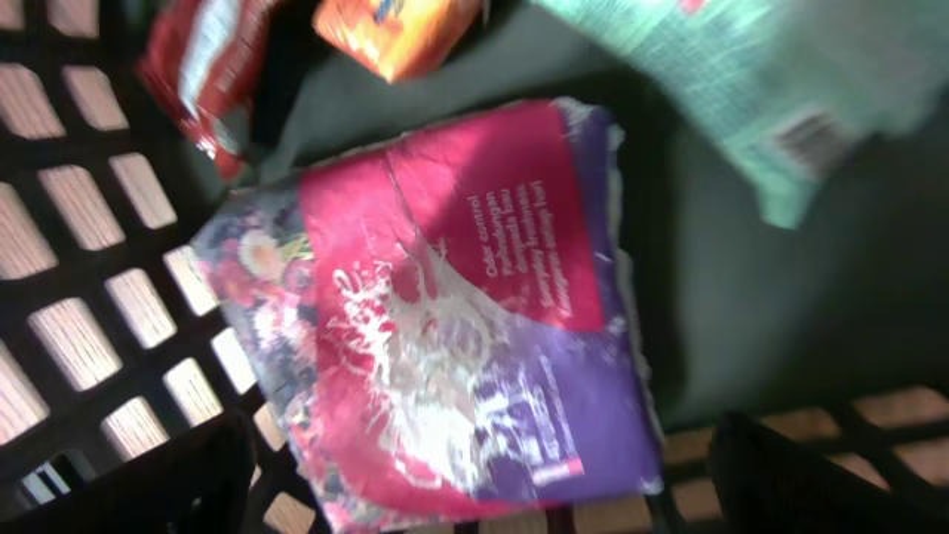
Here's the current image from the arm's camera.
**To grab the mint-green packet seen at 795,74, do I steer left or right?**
right

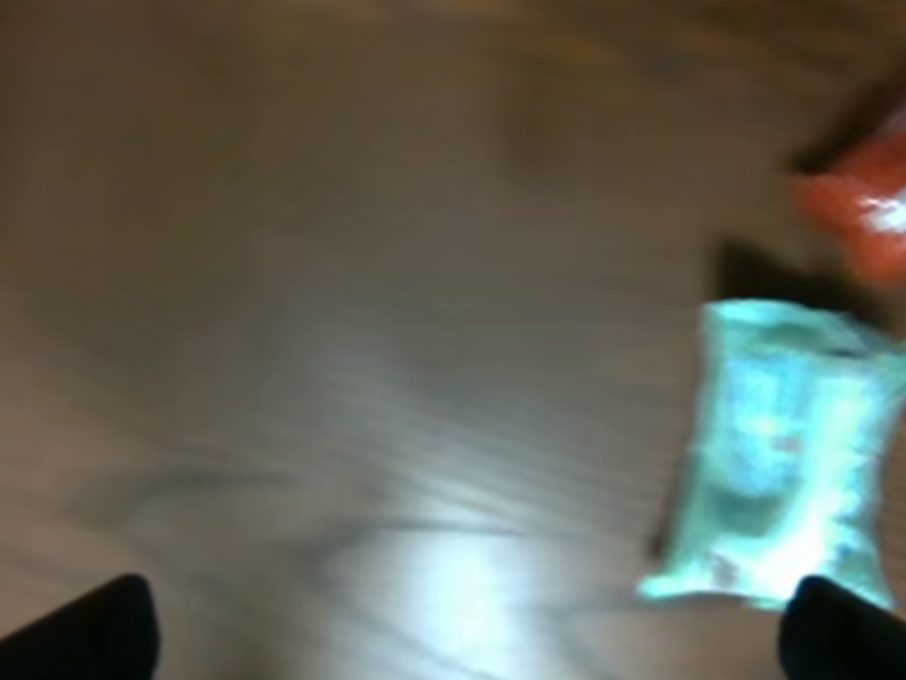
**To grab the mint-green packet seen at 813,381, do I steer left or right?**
right

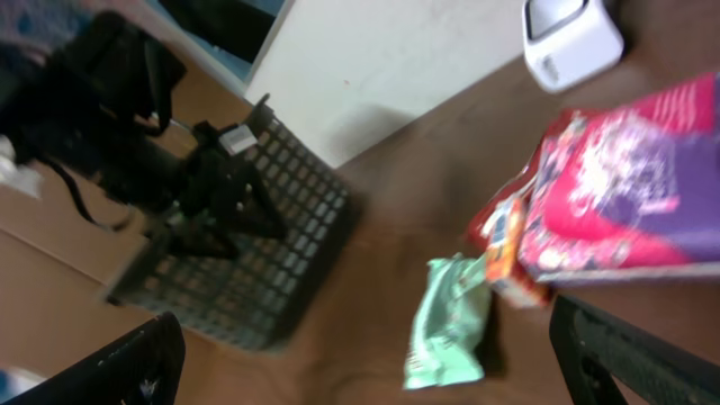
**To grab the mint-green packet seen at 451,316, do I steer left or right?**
right

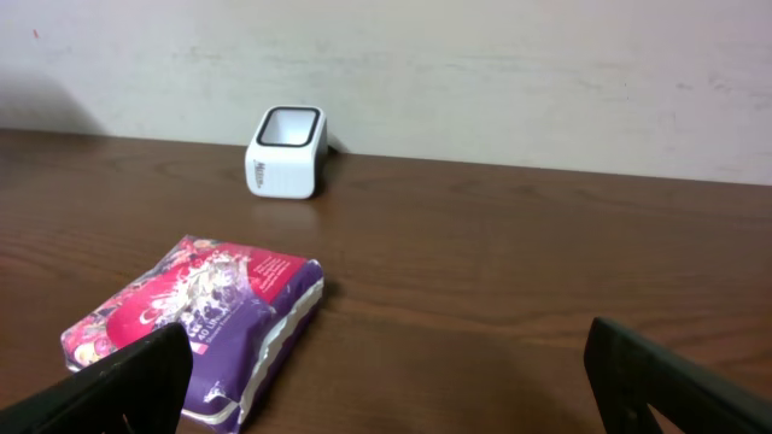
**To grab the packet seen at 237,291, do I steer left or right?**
left

